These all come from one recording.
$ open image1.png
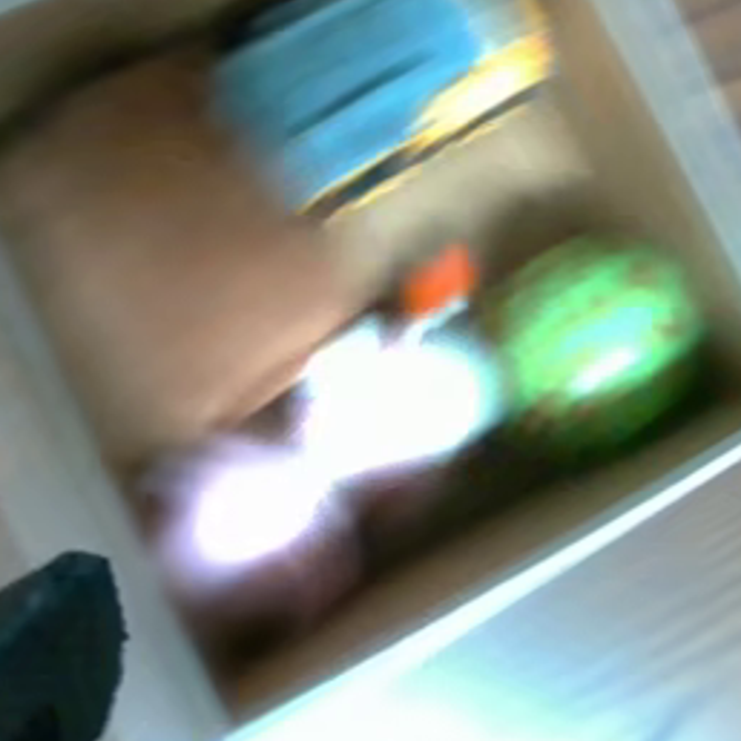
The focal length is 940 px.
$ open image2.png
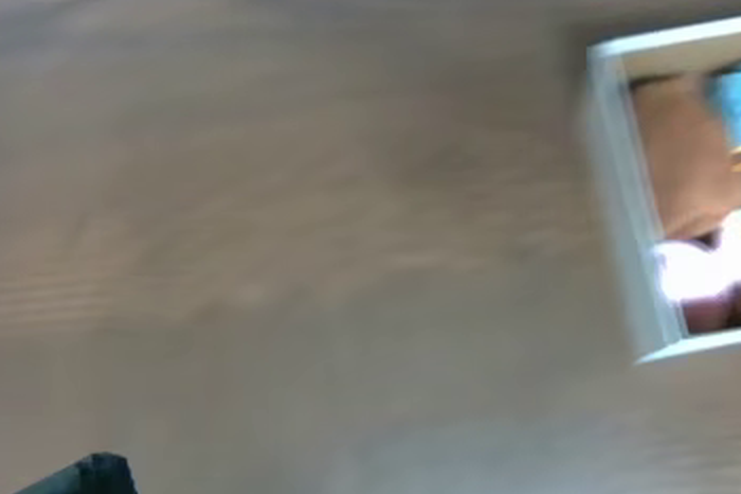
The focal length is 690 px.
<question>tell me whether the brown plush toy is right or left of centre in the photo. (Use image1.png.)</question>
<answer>left</answer>
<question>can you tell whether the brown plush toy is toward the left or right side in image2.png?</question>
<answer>right</answer>
